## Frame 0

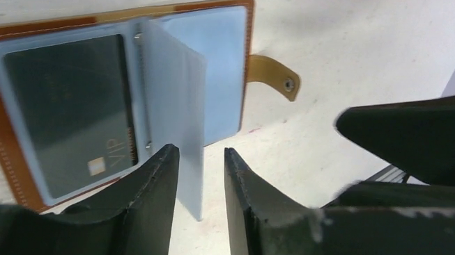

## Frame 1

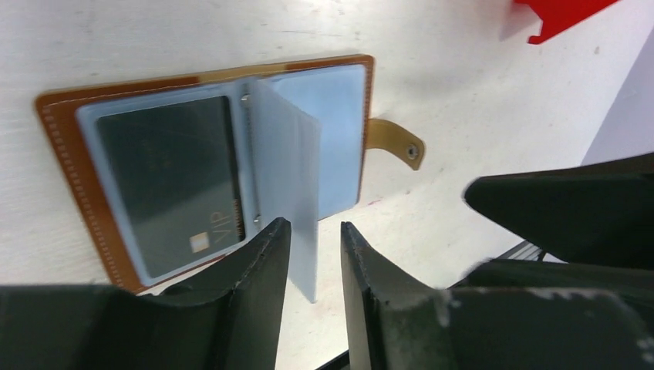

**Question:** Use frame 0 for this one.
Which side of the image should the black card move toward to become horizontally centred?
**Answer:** right

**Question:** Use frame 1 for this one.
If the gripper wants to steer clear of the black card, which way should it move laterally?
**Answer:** right

